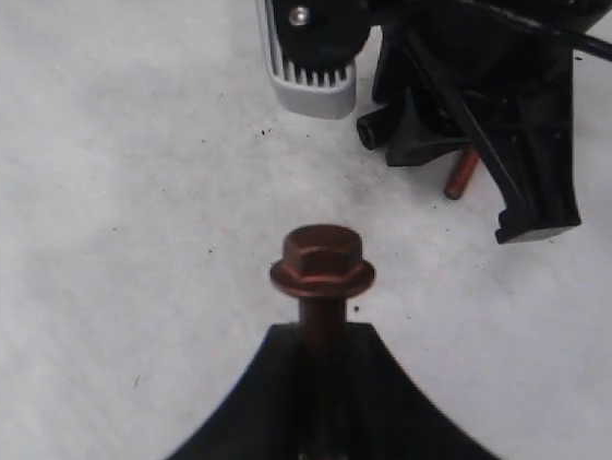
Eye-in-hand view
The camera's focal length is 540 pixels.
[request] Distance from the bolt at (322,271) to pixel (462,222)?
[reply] roughly 19.0 centimetres
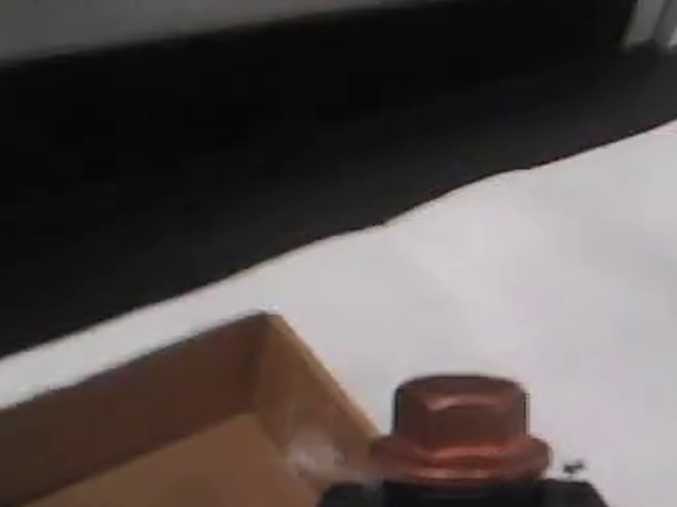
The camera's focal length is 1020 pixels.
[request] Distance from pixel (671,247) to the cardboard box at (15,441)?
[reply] roughly 35.5 centimetres
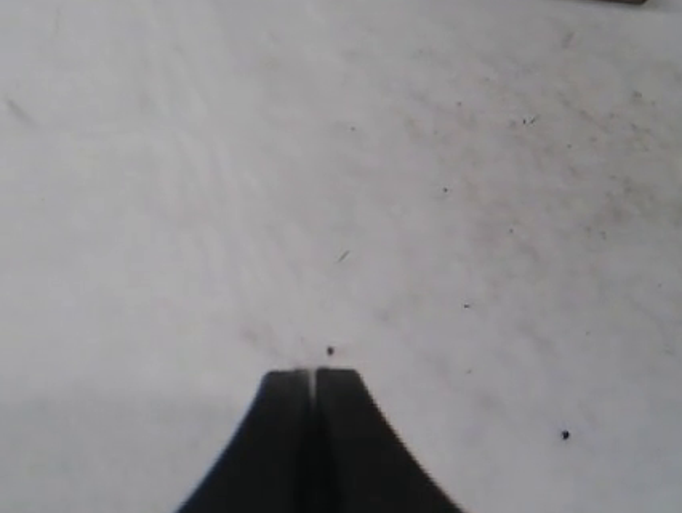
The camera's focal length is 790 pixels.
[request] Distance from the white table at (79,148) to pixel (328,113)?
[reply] roughly 10.2 centimetres
